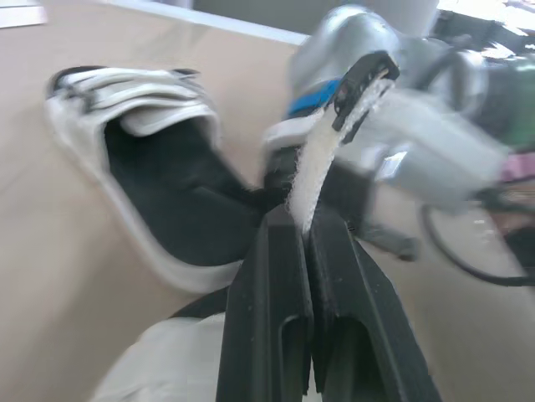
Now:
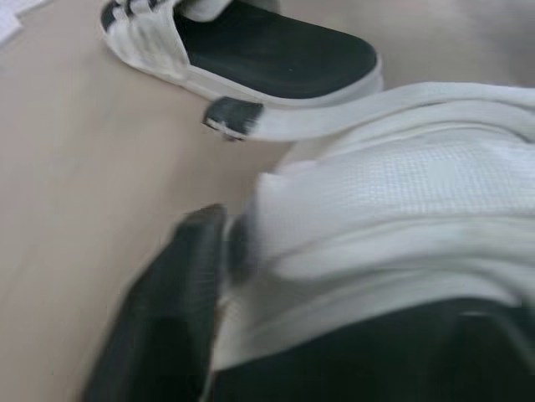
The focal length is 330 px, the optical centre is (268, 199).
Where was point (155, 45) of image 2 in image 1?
[82, 140]
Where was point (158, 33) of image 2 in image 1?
[87, 133]
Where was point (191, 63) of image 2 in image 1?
[110, 170]
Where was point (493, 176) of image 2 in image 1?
out of view
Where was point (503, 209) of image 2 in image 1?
out of view
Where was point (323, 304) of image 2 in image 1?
out of view
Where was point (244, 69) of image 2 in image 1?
[154, 199]
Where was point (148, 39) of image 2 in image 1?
[78, 132]
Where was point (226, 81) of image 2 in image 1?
[132, 205]
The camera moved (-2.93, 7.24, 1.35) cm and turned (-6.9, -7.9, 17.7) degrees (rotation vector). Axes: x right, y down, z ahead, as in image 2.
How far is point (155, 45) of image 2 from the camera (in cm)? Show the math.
Match in image 1: (82, 140)
Lens distortion: small
With the camera's turn undone = (82, 140) rotated by (6.9, 7.9, -17.7) degrees = (120, 154)
Disparity in y = 154 − 45 = 109 px
Pixels from centre = 154 − 199 = -45 px
Depth = (focal length × move down − pixels from centre × move ahead) ÷ disparity = (330 × 7.24 − (-45) × 1.35) ÷ 109 = (2389.2 − (-60.75)) ÷ 109 = 2449.95 ÷ 109 = 22.5 cm
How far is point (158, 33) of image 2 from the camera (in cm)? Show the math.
Match in image 1: (87, 133)
Lens distortion: small
With the camera's turn undone = (87, 133) rotated by (6.9, 7.9, -17.7) degrees = (122, 147)
Disparity in y = 147 − 33 = 114 px
Pixels from centre = 147 − 199 = -52 px
Depth = (focal length × move down − pixels from centre × move ahead) ÷ disparity = (330 × 7.24 − (-52) × 1.35) ÷ 114 = (2389.2 − (-70.2)) ÷ 114 = 2459.4 ÷ 114 = 21.6 cm
